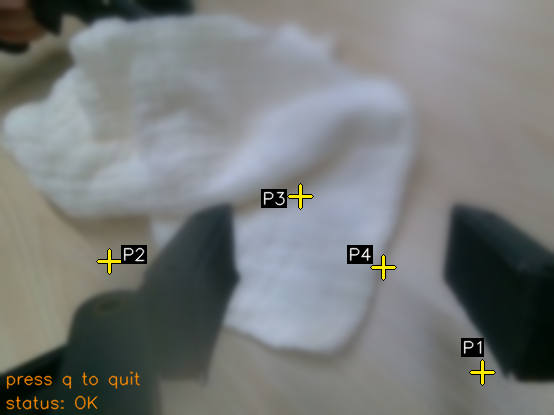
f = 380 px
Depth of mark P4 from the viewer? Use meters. The camera is separated from mark P4 by 0.142m.
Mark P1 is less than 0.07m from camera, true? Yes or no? No.
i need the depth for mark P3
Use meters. From where the picture was taken, mark P3 is about 0.172m away.
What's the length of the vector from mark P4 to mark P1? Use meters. The 3D distance between mark P4 and mark P1 comes to 0.047m.
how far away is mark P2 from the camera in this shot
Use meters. The depth of mark P2 is 0.184m.
